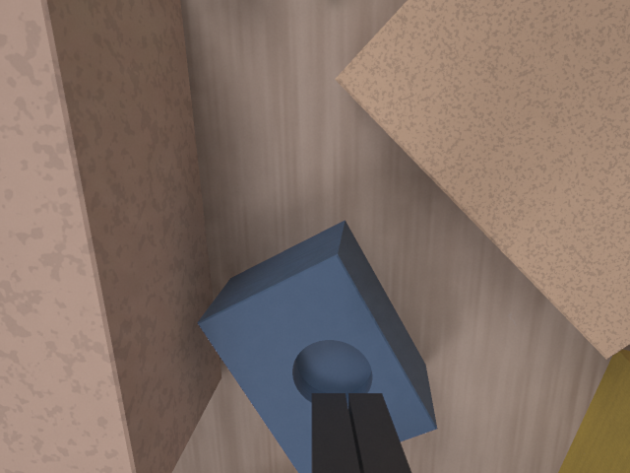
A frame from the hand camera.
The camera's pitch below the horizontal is 71°.
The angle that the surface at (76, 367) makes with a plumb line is 90°.
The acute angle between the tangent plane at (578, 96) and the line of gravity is 90°.
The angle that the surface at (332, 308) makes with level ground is 0°.
